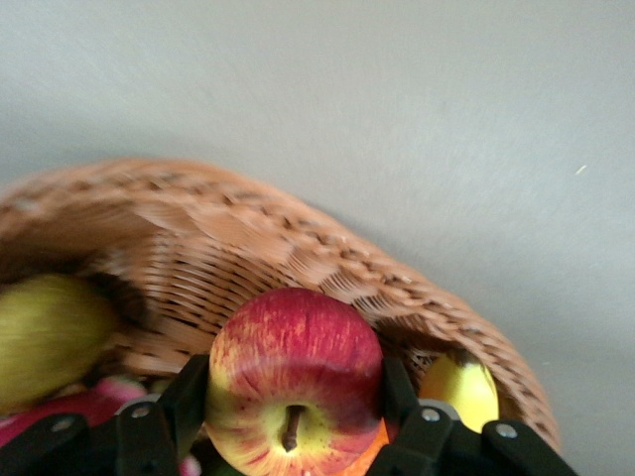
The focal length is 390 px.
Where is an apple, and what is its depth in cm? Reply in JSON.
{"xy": [294, 389], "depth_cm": 12.9}
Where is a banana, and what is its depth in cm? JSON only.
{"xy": [457, 379], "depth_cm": 18.7}
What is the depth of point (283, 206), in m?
0.159
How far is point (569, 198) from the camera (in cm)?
23.9
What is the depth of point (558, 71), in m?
0.221
